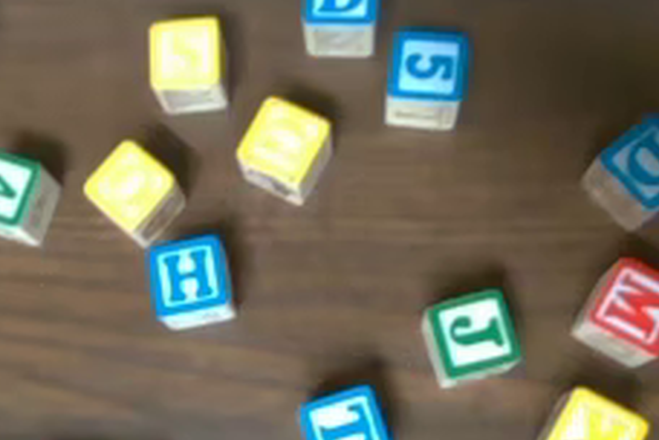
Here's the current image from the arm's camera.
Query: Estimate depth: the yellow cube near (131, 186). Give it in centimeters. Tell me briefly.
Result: The distance between the lens and the yellow cube near (131, 186) is 40 cm.
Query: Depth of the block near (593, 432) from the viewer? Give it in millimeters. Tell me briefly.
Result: Relative to the camera, the block near (593, 432) sits at a depth of 353 mm.
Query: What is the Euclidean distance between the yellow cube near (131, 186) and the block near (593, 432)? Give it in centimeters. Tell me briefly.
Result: From the yellow cube near (131, 186) to the block near (593, 432) it is 21 cm.
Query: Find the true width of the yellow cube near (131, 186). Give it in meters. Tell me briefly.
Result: To fit around the yellow cube near (131, 186), the fingers should spread 0.04 m.
